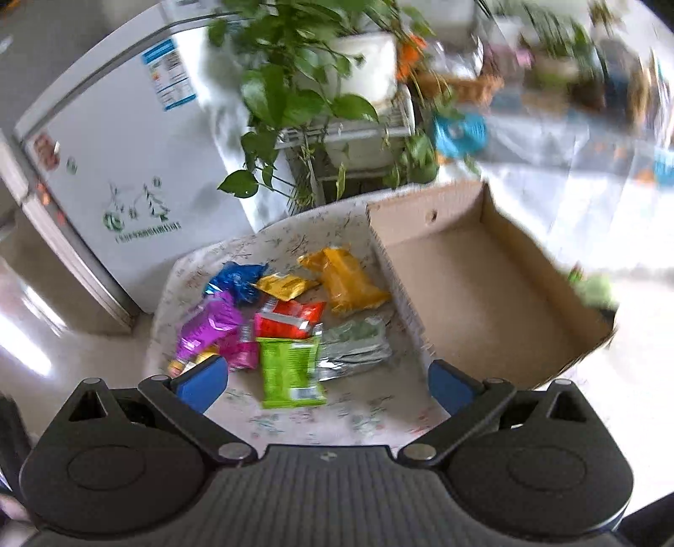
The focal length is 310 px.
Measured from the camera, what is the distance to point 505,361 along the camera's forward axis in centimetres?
29.8

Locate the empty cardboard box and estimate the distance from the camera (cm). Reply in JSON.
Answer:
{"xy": [484, 290], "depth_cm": 36.4}

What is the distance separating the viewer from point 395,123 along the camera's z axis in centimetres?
42.9

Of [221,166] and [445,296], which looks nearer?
[445,296]

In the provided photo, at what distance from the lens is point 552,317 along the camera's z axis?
31.1 cm

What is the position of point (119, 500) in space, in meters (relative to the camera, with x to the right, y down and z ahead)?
(-0.035, 0.036, 0.035)

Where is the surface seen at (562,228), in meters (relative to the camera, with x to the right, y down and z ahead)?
(0.541, -0.137, 0.568)

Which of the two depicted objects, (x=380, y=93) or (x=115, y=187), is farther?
(x=115, y=187)

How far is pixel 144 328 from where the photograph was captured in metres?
0.860

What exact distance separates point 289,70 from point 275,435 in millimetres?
461

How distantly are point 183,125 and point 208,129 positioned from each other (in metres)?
0.044

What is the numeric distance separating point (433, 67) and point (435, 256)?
0.376m

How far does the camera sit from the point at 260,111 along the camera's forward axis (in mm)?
344

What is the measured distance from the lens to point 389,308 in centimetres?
38.8

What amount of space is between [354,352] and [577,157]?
1.897 ft

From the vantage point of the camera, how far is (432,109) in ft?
1.518

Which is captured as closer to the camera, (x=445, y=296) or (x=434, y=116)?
(x=445, y=296)

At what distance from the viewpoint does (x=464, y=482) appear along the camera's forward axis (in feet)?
0.146
